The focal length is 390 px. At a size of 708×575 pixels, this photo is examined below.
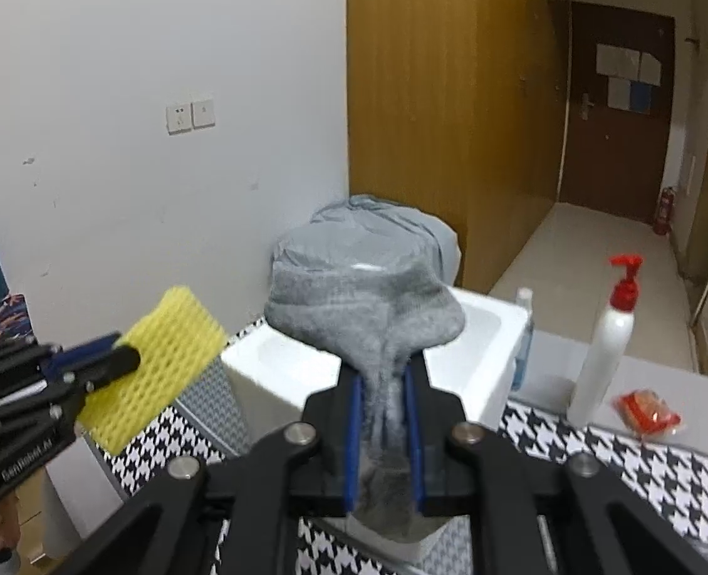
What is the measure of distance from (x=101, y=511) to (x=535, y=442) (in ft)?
1.513

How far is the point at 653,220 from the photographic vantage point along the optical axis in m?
2.753

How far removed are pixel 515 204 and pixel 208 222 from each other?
1.645m

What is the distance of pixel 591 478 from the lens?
0.060 m

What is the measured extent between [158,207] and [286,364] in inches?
37.69

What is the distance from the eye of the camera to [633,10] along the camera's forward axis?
6.702 ft

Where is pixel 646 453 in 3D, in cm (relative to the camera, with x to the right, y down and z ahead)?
(31.4, 19.2, 30.1)

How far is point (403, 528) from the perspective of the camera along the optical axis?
0.121 metres

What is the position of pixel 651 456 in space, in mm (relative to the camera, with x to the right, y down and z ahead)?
(319, 195, 296)

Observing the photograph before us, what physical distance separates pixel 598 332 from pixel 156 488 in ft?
1.230

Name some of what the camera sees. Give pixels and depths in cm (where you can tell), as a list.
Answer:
- pump bottle (610, 342): 30.1 cm
- net (156, 367)
- sock (369, 317): 11.7 cm
- box (281, 367)
- small red packet (648, 414): 32.3 cm

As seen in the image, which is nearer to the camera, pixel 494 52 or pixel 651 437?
pixel 651 437

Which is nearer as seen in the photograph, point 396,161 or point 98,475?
point 98,475

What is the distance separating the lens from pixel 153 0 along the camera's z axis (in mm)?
747

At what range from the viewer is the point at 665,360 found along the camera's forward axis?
1378 millimetres

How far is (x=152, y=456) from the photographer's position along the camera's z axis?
35.3 centimetres

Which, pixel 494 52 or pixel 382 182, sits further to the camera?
pixel 382 182

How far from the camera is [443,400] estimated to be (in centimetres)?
9.5
